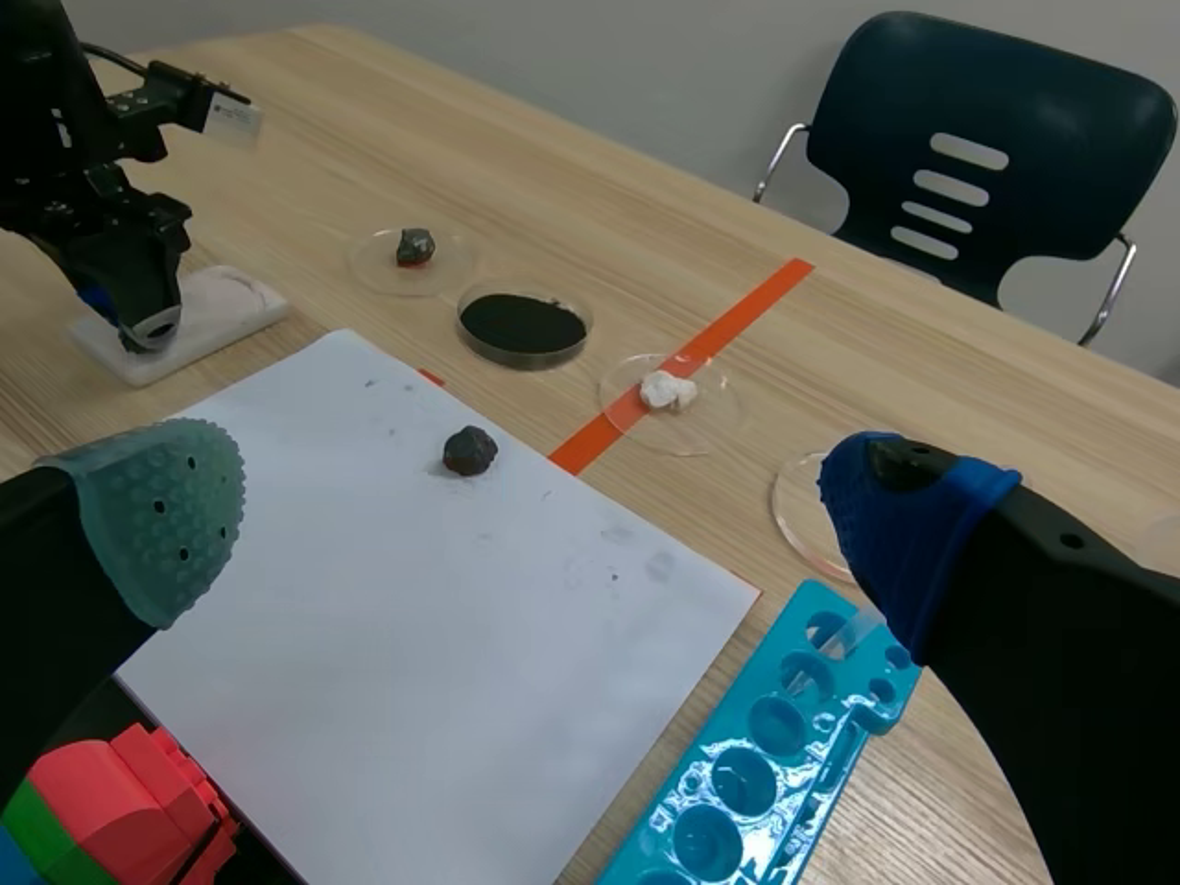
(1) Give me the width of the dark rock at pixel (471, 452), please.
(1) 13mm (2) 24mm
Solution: 2
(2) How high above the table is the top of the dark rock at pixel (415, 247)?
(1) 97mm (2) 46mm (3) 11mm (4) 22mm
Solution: 4
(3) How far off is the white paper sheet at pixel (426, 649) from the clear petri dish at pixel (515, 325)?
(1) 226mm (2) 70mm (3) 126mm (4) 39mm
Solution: 1
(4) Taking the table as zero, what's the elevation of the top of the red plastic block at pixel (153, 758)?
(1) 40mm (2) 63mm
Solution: 1
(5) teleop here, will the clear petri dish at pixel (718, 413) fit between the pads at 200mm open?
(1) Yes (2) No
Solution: 1
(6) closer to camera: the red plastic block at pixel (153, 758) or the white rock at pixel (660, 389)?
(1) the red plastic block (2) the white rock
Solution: 1
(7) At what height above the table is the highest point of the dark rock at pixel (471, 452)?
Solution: 18mm
